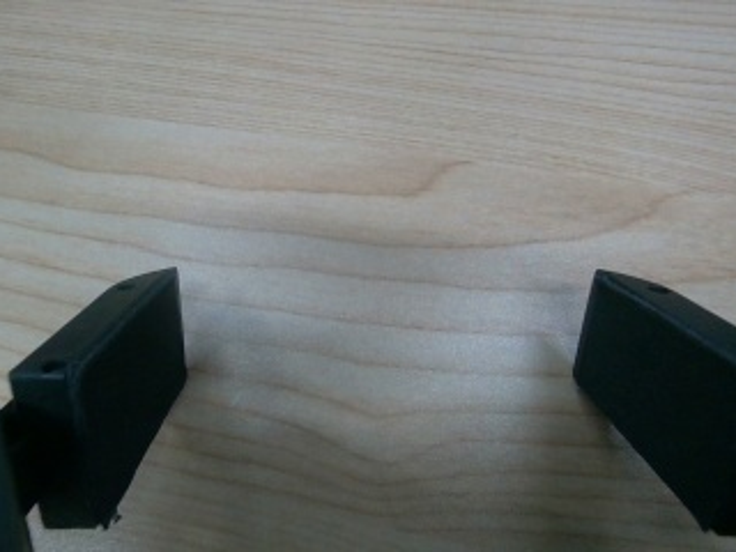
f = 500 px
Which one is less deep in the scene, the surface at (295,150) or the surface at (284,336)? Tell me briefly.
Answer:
The surface at (284,336) is the nearer one.
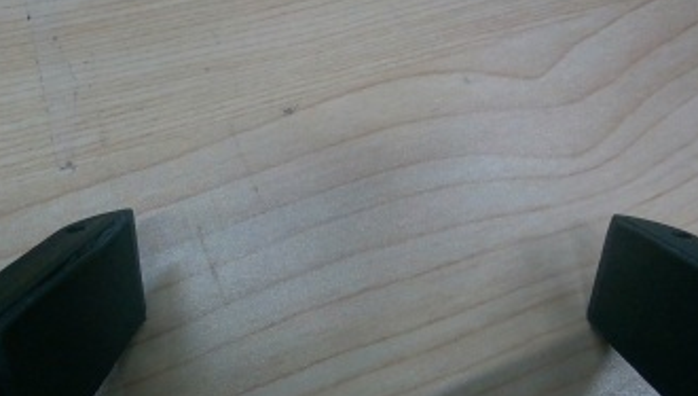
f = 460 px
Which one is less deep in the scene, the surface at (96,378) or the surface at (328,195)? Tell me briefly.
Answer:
The surface at (96,378) is the nearer one.
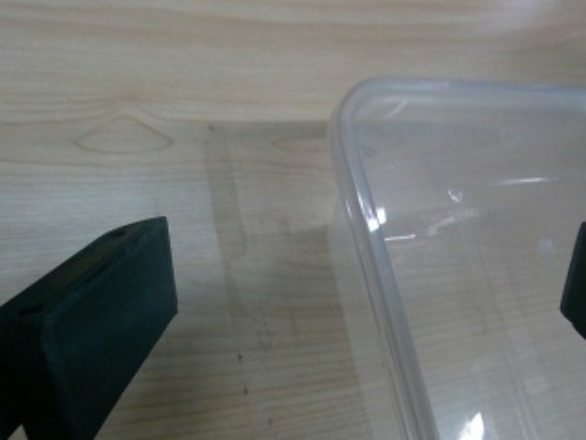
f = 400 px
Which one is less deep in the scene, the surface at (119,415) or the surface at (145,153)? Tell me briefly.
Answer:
The surface at (119,415) is the nearer one.
